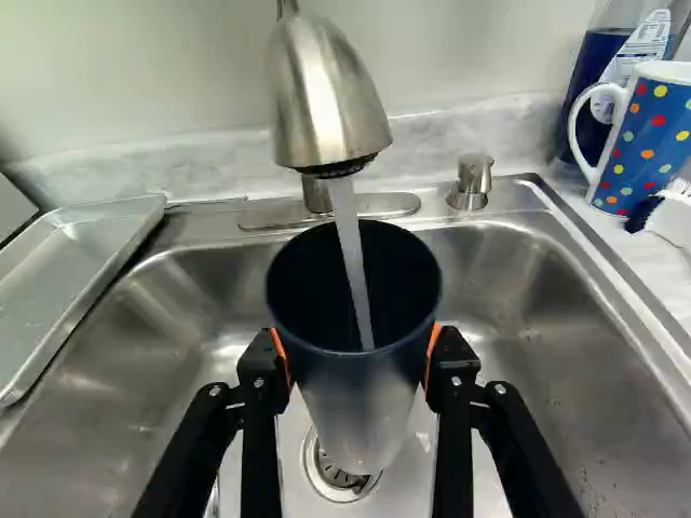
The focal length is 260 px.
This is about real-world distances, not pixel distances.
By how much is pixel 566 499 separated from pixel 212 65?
1.624 ft

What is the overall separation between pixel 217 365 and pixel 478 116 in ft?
1.841

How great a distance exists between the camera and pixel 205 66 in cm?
33.2

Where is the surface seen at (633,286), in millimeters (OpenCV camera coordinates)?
(274, 17, 248)

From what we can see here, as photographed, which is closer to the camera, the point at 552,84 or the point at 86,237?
the point at 552,84

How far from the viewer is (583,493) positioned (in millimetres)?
248

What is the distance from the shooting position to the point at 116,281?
1.025ft

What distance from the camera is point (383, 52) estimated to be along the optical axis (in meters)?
0.328

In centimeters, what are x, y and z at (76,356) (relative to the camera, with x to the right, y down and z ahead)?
(-29.3, 9.1, 26.1)

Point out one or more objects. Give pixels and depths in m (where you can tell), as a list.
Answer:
- tall cup (363, 406)
- dotted blue mug (650, 140)
- tray (81, 276)
- drain (336, 479): 0.339 m
- metal soap pump (472, 181): 0.335 m
- faucet (327, 103): 0.095 m

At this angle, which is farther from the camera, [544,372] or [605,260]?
[544,372]

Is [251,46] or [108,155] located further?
[108,155]

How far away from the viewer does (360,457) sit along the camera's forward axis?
15.3 centimetres

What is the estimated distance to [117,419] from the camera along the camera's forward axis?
294 millimetres

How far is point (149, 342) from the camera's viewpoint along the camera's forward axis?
1.111 feet

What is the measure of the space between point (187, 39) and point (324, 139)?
37.9 centimetres

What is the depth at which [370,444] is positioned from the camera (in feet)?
0.458

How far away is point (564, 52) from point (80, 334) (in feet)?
2.188
